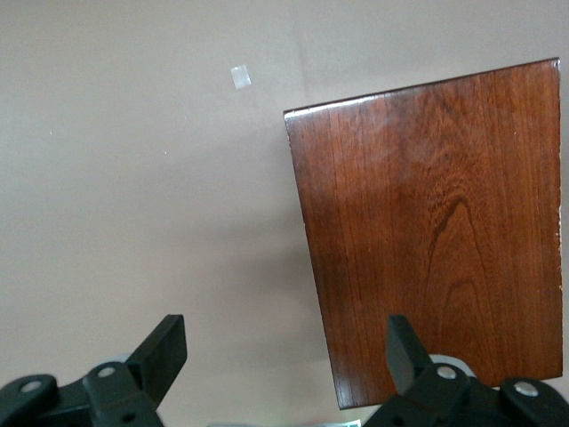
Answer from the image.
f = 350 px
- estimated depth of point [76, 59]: 51.5 cm
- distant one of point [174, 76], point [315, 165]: Point [174, 76]
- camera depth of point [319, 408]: 65.4 cm
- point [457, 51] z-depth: 50.2 cm
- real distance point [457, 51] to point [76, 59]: 56.8 cm
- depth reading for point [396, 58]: 50.7 cm
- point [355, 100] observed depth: 32.5 cm
